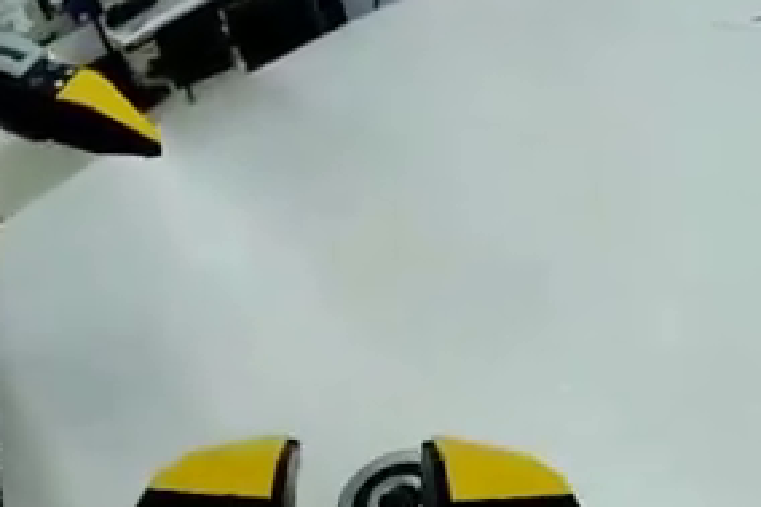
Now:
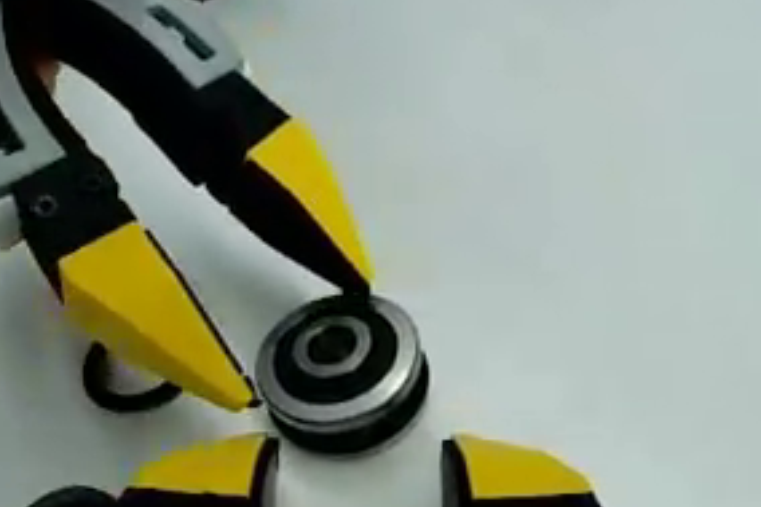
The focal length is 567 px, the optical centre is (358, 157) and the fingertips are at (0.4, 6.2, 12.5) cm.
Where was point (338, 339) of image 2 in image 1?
[404, 497]
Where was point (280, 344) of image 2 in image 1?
[356, 500]
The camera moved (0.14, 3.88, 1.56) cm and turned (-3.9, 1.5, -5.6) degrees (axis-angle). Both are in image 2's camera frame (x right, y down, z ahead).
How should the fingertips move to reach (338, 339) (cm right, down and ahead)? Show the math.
Same point in image 1: (404, 497)
Lens distortion: too large to triangulate
Depth ≈ 13.6 cm
Right of the camera = (x − centre x) × depth ÷ focal length = (338 − 358) × 13.6 ÷ 567 = -0.5 cm
Down from the camera = (y − centre y) × depth ÷ focal length = (339 − 157) × 13.6 ÷ 567 = 4.4 cm
From the fingertips = (right, down, depth) − fingertips = (-0.5, 4.4, 13.6) − (0.4, 6.2, 12.5) = (-0.9, -1.8, 1.1) cm
Between the fingers? maybe
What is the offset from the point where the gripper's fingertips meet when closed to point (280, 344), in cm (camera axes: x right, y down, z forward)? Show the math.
Same point in image 1: (356, 500)
Lens distortion: too large to triangulate
Depth ≈ 13.7 cm
Right of the camera ≈ -2.0 cm
Down from the camera ≈ 4.7 cm
From the fingertips = (right, down, depth) − fingertips = (-2.0, 4.7, 13.7) − (0.4, 6.2, 12.5) = (-2.4, -1.5, 1.2) cm
Between the fingers? maybe
